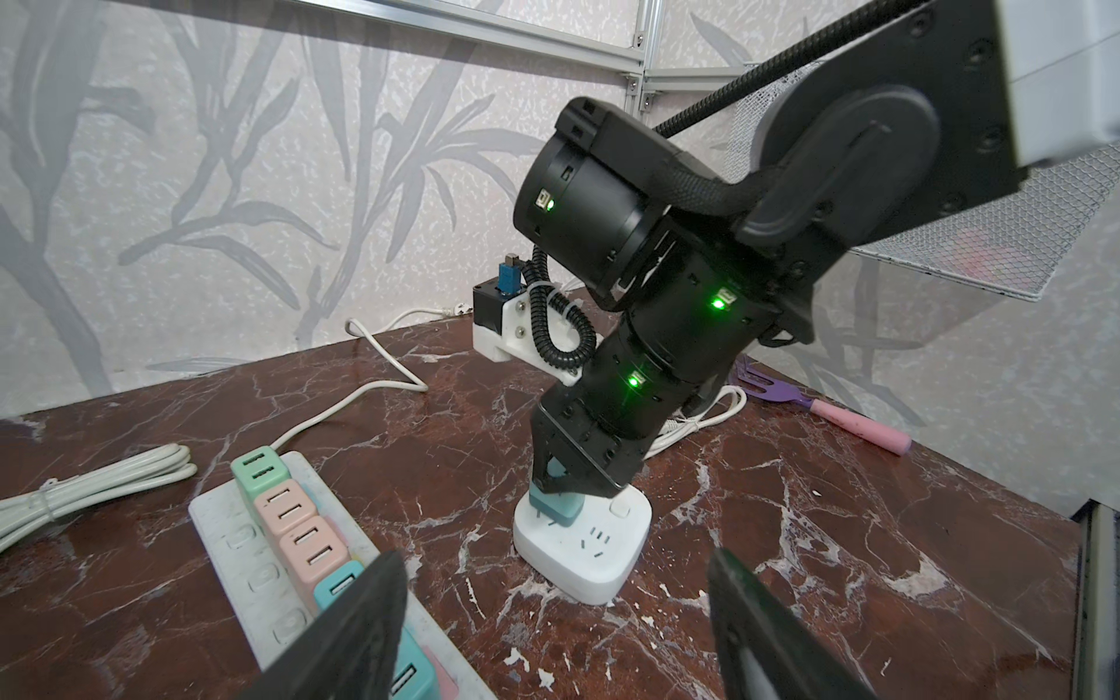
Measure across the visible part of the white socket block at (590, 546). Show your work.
Real span ~ 9.9 cm
Edge pixels: (517, 551), (643, 543)
Span in the image = sqrt((643 - 517)**2 + (551 - 543)**2) = 126 px
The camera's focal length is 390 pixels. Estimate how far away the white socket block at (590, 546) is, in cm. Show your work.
Distance = focal length * real span / span in the image = 390 * 9.9 / 126 = 30.6 cm
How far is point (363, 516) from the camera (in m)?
0.34
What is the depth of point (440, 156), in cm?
59.4
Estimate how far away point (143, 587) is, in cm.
27.7
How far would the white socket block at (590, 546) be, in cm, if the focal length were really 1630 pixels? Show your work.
Distance = focal length * real span / span in the image = 1630 * 9.9 / 126 = 128.1 cm
